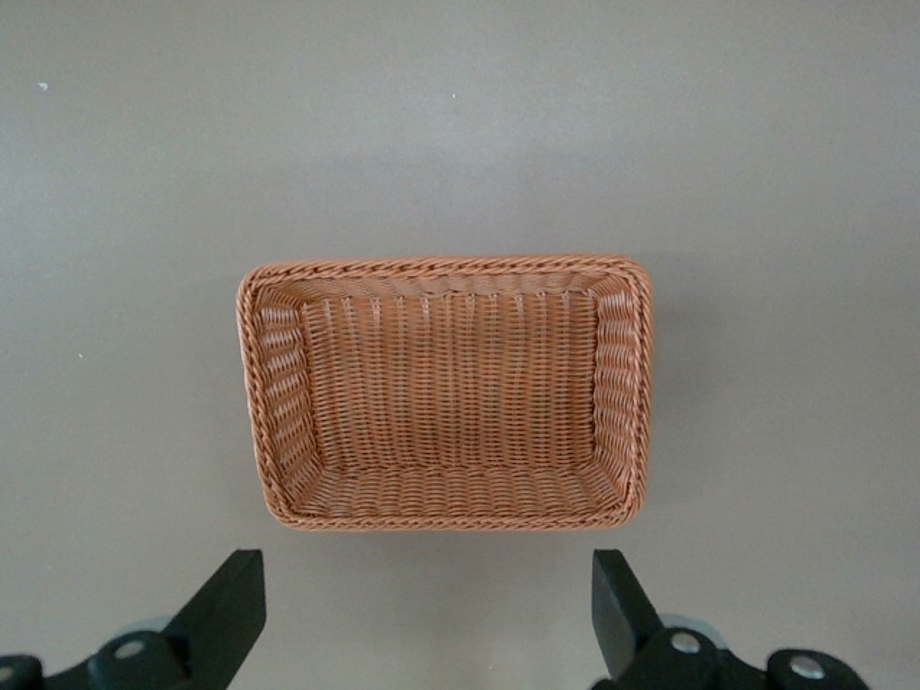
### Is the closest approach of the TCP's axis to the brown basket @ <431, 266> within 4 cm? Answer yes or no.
No.

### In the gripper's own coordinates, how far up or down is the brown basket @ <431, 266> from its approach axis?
10.5 cm up.

